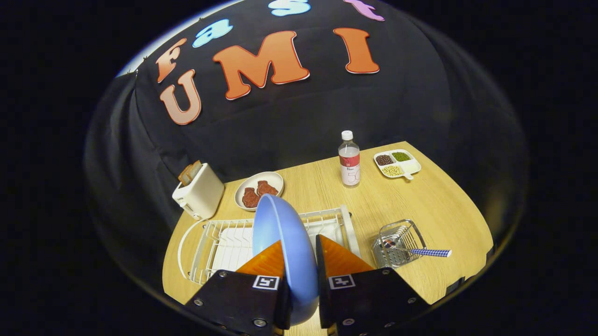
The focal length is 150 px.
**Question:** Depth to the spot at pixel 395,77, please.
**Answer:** 433 mm

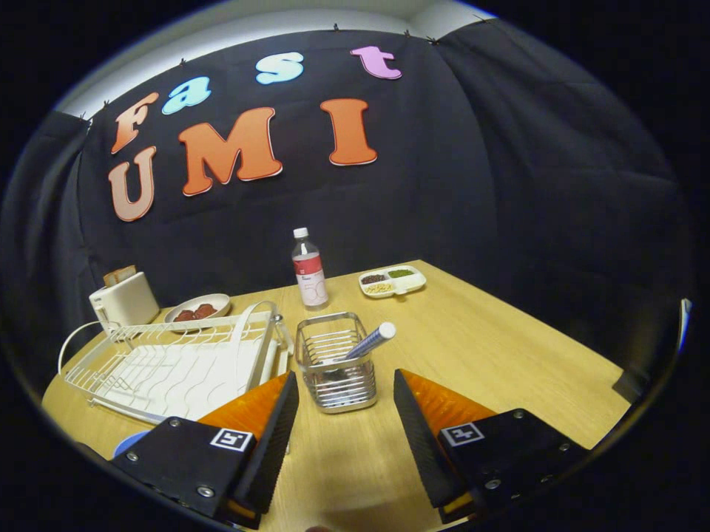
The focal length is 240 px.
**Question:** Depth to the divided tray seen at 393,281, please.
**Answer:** 551 mm

